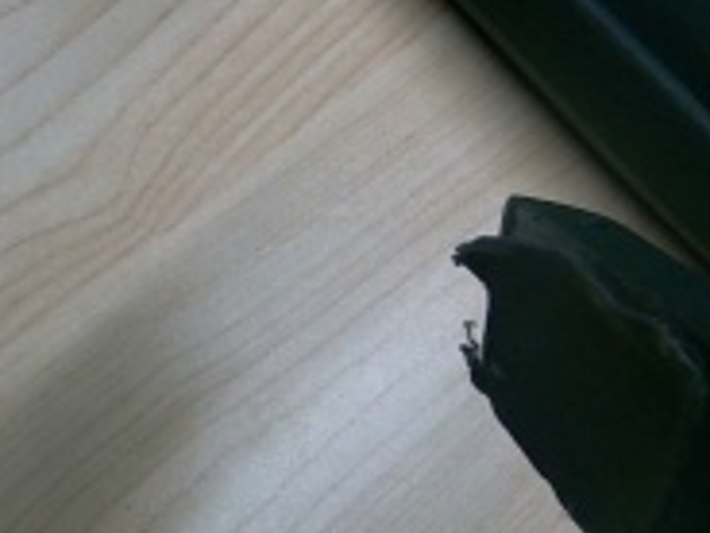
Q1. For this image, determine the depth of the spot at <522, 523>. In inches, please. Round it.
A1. 7 in

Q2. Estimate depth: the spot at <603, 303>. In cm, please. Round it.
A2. 9 cm

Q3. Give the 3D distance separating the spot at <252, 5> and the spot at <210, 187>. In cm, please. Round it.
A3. 4 cm

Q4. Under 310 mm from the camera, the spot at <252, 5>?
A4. yep

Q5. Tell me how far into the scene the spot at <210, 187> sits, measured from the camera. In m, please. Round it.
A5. 0.16 m

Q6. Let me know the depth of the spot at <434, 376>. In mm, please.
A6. 169 mm

